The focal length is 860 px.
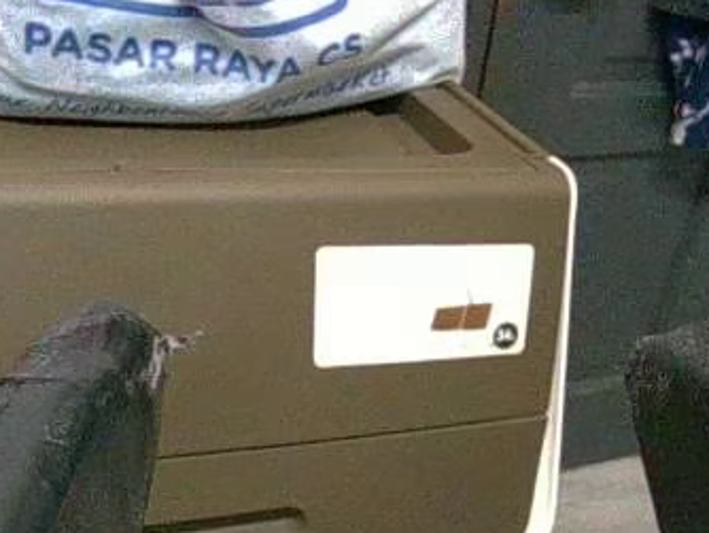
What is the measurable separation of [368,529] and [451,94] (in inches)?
9.10

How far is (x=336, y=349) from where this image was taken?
348mm

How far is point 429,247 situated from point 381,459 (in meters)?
0.092

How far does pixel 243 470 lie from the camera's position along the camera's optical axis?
0.347 meters

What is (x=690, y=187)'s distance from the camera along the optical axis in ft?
3.314

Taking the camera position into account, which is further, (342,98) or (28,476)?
(342,98)

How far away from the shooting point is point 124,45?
1.303 feet

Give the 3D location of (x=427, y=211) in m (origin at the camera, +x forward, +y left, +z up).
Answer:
(0.351, -0.029, 0.022)

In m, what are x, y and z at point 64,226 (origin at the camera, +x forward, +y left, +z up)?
(0.311, 0.105, 0.014)

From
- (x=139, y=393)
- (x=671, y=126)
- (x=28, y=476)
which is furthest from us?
(x=671, y=126)

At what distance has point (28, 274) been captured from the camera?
0.309m

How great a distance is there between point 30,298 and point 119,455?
251mm

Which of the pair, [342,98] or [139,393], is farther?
[342,98]

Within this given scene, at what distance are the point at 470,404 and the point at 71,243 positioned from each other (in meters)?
0.178

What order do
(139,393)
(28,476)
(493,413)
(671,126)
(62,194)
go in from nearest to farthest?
(28,476) < (139,393) < (62,194) < (493,413) < (671,126)

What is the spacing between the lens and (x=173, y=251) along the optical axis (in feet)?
1.060

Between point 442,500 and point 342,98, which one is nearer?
point 442,500

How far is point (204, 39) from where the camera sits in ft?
1.330

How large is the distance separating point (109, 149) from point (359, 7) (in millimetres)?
136

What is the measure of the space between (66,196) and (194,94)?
11.8 cm

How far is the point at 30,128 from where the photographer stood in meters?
0.406

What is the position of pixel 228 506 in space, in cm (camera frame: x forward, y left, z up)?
(34.8, 5.2, -9.8)

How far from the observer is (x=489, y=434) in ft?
1.244
